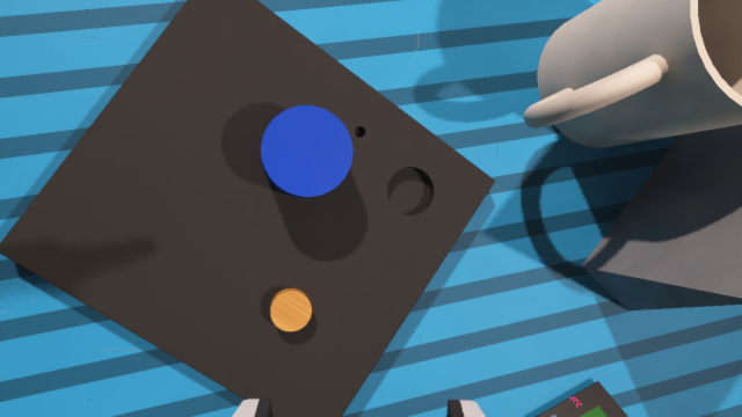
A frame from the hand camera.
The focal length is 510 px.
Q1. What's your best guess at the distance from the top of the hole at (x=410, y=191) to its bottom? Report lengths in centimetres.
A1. ~0.6 cm

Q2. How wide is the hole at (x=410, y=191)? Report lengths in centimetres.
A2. ~2.3 cm

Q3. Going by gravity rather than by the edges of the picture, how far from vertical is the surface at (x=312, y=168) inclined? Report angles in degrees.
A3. ~90°

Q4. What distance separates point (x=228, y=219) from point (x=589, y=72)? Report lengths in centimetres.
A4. ~17.2 cm

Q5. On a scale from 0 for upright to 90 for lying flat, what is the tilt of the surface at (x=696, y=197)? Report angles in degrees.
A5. ~0°

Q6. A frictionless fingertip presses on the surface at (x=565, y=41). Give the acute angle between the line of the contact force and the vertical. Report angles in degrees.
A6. ~90°

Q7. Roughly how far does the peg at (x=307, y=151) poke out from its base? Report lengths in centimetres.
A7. ~2.8 cm

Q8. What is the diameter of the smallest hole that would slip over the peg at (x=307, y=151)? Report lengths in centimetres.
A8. ~3.6 cm

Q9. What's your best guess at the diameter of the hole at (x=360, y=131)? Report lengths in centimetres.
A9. ~0.5 cm

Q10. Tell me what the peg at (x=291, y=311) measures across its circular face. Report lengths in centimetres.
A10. ~1.8 cm

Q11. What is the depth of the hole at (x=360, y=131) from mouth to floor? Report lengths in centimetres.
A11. ~0.5 cm

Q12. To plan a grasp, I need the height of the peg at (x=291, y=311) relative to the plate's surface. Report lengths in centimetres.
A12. ~0.7 cm

